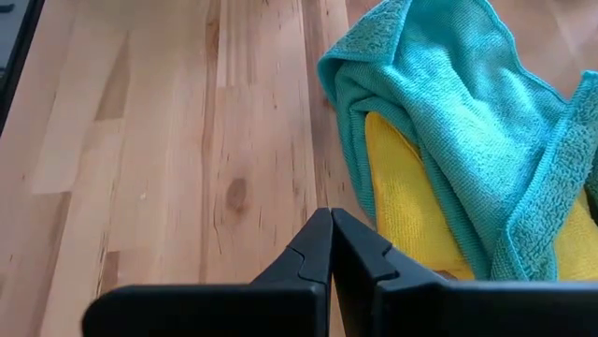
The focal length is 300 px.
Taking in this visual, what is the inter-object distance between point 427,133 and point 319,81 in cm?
12.0

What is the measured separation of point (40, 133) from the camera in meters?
0.299

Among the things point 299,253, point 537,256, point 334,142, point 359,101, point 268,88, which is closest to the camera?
point 299,253

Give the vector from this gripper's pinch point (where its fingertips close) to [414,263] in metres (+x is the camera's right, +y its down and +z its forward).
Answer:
(0.014, 0.002, -0.042)

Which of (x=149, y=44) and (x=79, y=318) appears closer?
(x=79, y=318)

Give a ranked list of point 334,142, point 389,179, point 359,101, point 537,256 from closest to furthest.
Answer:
1. point 537,256
2. point 389,179
3. point 359,101
4. point 334,142

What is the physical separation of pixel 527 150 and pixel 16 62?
0.503m

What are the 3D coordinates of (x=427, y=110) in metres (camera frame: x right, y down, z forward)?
(0.076, -0.037, 0.190)

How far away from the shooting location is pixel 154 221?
251 mm

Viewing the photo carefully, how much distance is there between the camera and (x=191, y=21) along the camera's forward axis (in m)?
0.325

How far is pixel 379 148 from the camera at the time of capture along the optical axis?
221 mm

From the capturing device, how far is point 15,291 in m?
0.245

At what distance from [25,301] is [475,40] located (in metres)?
0.400

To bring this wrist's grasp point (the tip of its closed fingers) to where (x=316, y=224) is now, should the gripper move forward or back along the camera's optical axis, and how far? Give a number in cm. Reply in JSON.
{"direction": "back", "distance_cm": 1.9}

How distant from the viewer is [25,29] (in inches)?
14.06

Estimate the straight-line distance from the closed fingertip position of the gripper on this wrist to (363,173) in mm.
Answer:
121

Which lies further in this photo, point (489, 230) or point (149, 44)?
point (149, 44)

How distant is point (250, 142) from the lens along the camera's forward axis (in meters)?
0.263

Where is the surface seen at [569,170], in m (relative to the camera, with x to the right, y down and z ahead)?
(0.157, 0.001, 0.179)

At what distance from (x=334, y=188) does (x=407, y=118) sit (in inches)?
3.00

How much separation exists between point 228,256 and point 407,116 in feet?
0.547

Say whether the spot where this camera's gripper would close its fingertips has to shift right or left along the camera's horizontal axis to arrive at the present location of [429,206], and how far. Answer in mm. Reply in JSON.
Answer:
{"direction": "right", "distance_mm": 71}

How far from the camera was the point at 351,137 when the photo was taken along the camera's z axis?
23.8 centimetres

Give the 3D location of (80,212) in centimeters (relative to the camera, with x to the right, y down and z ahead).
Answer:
(-19.7, 3.7, 26.3)

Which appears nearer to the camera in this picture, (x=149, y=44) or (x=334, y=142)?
(x=334, y=142)

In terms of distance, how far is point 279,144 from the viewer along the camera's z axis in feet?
0.851

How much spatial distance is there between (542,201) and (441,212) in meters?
0.054
